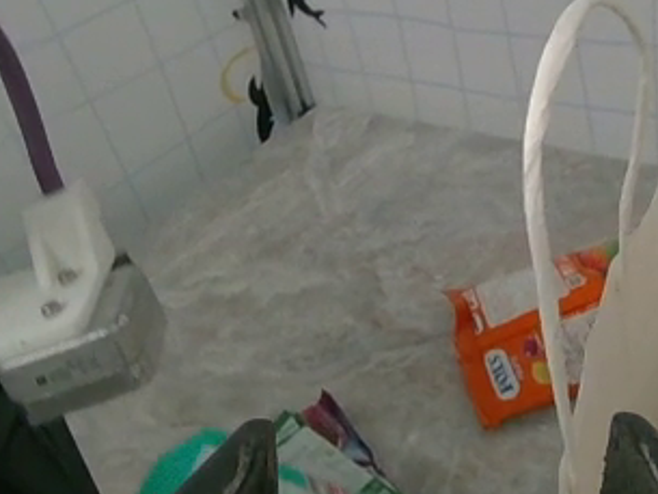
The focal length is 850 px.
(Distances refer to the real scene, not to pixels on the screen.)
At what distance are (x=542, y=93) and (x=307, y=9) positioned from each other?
0.868 metres

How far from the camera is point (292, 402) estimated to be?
2.074 ft

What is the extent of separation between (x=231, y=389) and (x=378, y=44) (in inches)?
17.71

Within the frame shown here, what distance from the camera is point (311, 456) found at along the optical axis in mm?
511

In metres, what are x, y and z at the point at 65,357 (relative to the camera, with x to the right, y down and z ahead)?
(-0.077, 0.031, 0.263)

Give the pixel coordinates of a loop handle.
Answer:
[557,130]

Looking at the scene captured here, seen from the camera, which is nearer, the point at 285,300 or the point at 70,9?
the point at 285,300

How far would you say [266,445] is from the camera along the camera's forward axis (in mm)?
96

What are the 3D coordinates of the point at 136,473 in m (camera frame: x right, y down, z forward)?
(-0.131, 0.155, 0.622)

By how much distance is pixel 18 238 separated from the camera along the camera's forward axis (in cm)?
89.5

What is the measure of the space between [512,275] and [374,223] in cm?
18.3

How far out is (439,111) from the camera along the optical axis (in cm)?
93.1

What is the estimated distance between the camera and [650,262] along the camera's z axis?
0.264 meters

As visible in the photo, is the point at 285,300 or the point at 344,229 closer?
the point at 285,300

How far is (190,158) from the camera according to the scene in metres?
1.014

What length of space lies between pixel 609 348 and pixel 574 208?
19.34 inches

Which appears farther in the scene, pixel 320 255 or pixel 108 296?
pixel 320 255

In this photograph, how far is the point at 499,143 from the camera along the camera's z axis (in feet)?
2.769
